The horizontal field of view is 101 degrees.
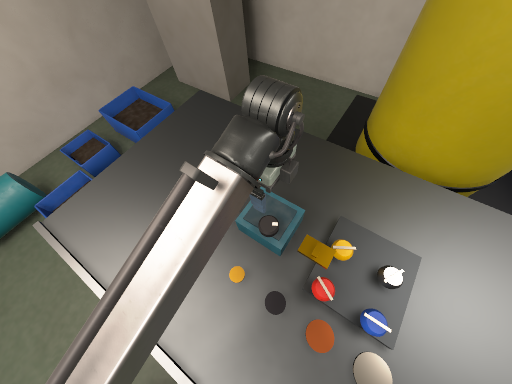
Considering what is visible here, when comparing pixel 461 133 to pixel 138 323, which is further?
pixel 461 133

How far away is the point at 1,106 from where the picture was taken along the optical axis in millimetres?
1803

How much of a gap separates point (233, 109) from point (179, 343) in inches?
40.64

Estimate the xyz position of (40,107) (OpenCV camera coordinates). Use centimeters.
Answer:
(-205.5, -80.6, 200.8)

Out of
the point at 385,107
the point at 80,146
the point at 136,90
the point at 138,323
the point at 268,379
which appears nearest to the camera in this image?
the point at 138,323

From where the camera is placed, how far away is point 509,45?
593 mm

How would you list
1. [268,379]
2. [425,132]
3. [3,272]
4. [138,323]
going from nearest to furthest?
[138,323] → [268,379] → [425,132] → [3,272]

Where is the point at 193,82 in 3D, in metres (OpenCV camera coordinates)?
(-0.763, -1.337, 2.572)

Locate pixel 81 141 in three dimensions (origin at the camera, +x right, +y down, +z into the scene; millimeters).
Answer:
(-1744, -505, 2105)

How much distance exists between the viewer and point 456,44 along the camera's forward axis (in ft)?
2.25

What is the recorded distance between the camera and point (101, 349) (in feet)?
0.78

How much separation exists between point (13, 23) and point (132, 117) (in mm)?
988

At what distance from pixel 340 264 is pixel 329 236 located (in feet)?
0.34

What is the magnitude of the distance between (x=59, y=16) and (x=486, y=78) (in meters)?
2.96

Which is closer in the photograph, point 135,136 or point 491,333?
point 491,333

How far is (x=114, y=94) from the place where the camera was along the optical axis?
248.6cm

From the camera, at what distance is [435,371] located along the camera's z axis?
21.84 inches

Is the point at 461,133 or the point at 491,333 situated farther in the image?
the point at 461,133

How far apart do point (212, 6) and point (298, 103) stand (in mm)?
2032

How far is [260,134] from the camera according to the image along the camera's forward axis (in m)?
0.25

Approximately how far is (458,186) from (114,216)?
5.174 feet

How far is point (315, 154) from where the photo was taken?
941 mm

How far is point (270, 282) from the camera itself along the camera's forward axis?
2.268ft
